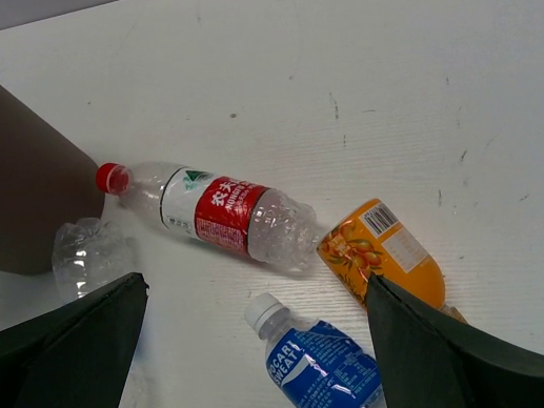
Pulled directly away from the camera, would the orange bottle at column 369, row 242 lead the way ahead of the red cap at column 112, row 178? no
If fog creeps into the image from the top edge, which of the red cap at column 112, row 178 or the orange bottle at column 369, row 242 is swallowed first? the red cap
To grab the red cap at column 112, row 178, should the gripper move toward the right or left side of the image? left
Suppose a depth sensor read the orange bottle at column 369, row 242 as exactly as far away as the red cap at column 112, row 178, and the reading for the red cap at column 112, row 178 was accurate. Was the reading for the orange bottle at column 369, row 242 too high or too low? too high
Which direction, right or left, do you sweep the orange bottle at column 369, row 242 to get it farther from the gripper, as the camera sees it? right
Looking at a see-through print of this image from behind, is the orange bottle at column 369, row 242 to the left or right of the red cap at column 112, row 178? left
